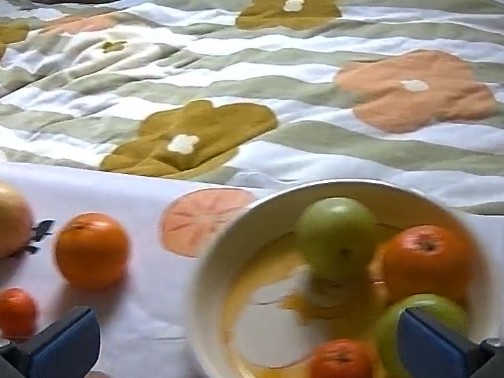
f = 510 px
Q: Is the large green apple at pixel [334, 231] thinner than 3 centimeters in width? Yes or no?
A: no
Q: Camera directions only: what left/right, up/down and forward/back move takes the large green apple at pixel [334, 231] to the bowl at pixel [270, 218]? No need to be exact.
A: left 4 centimeters / up 1 centimeter / forward 6 centimeters
